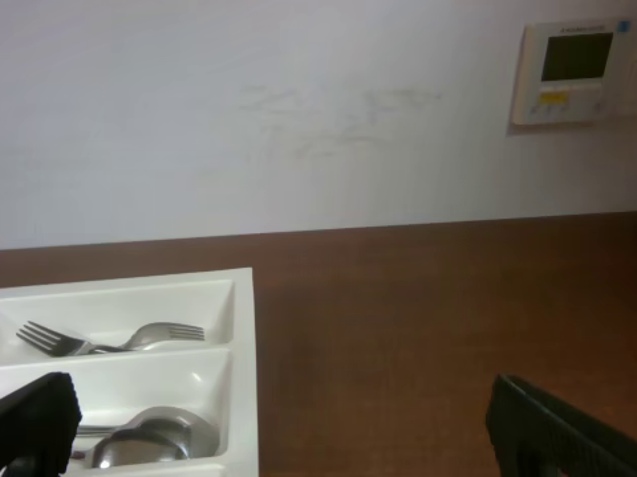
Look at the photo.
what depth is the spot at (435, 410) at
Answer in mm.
335
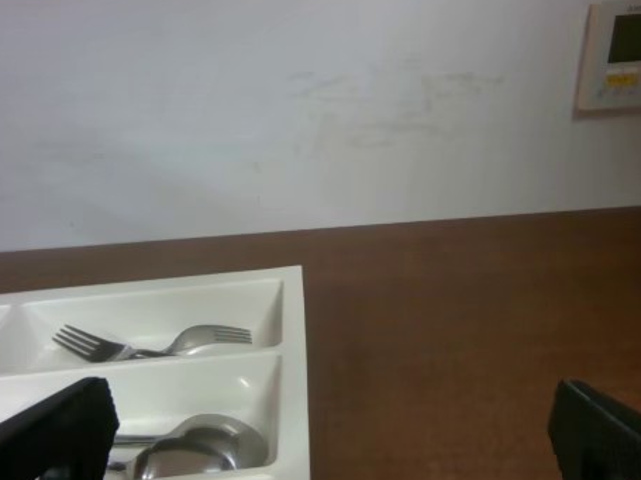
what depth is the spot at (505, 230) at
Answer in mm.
596
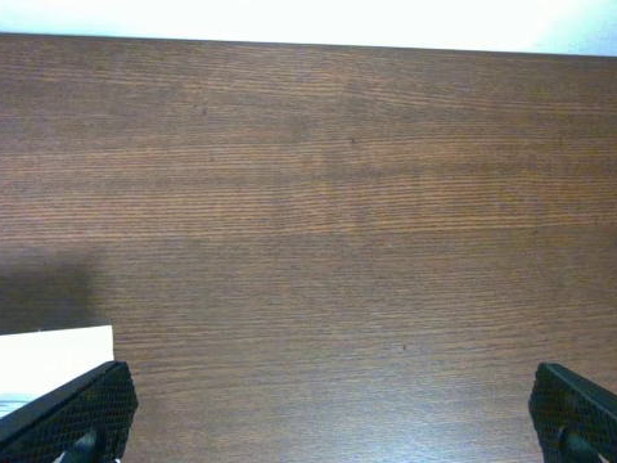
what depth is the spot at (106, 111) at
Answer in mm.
305
